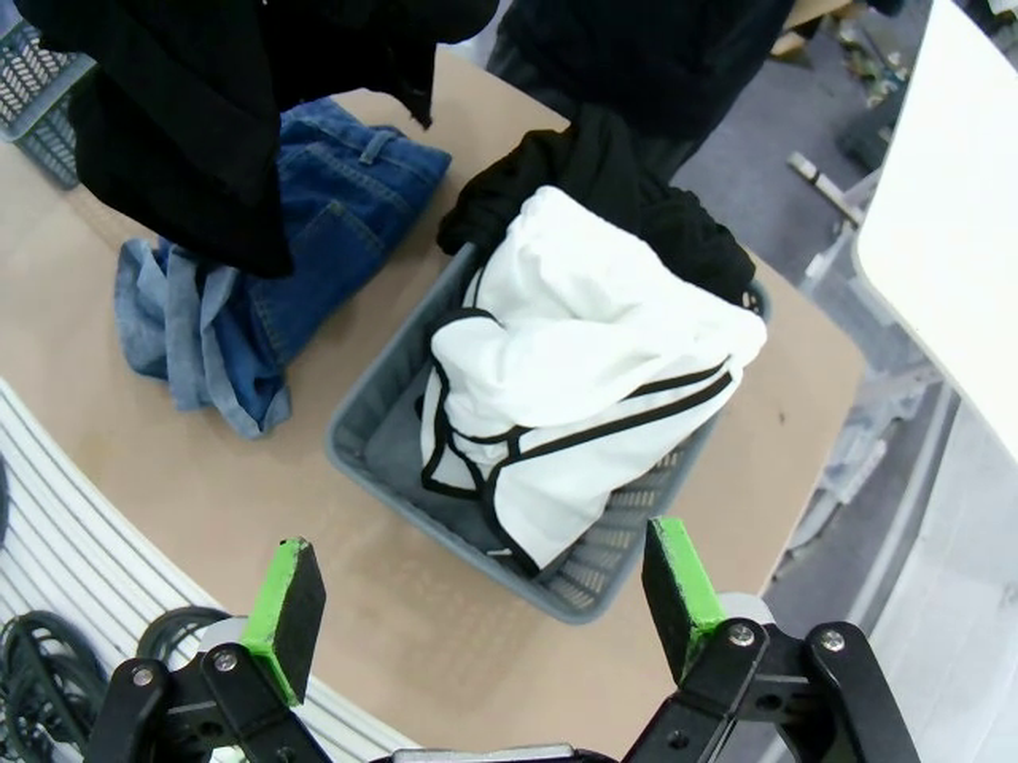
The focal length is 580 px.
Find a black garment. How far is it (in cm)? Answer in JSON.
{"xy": [589, 159], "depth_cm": 40.7}
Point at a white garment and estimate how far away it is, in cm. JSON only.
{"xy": [581, 361], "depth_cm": 37.9}
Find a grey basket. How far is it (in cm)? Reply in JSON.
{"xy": [581, 587], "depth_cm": 41.6}
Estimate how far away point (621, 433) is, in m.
0.413
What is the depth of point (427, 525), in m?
0.362
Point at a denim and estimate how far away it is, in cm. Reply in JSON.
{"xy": [207, 326], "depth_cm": 40.7}
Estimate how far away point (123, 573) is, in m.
0.547
